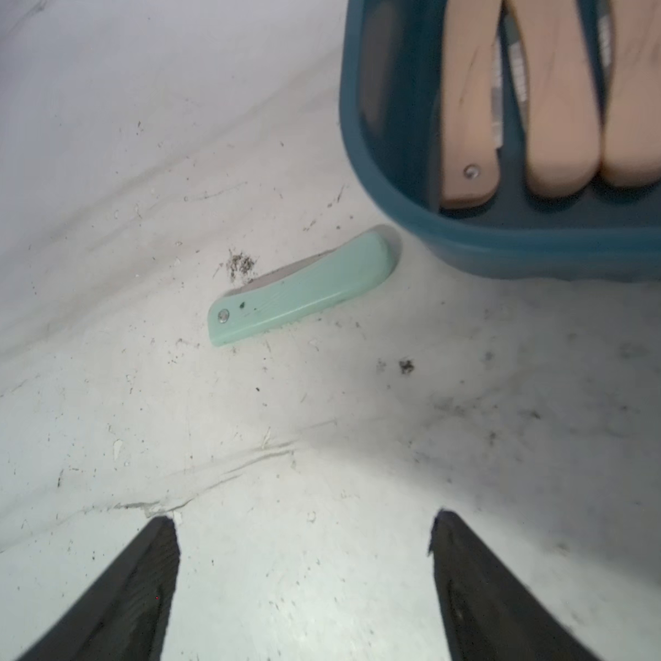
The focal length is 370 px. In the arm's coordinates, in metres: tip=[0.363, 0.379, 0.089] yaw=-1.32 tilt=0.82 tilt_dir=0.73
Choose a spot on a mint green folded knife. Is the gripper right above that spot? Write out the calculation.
Mint green folded knife: at (304, 289)
Where the gripper would land: (370, 496)
Gap right in the picture ≈ -0.024 m
Gap up in the picture ≈ 0.083 m
Picture right, in the arm's axes = (cos(yaw), sin(yaw)) = (cos(-1.32), sin(-1.32)) = (0.248, -0.969)
Picture up, in the arm's axes = (-sin(yaw), cos(yaw)) = (0.969, 0.248)
Move = gap right × picture right + gap up × picture up = -0.024 × (0.248, -0.969) + 0.083 × (0.969, 0.248) = (0.074, 0.044) m
Target = tip + move = (0.363, 0.379) + (0.074, 0.044) = (0.437, 0.423) m
Length of the move = √(0.074² + 0.044²) = 0.086 m
Lined up (within 0.02 m)? 0.086 ≥ 0.02, so no
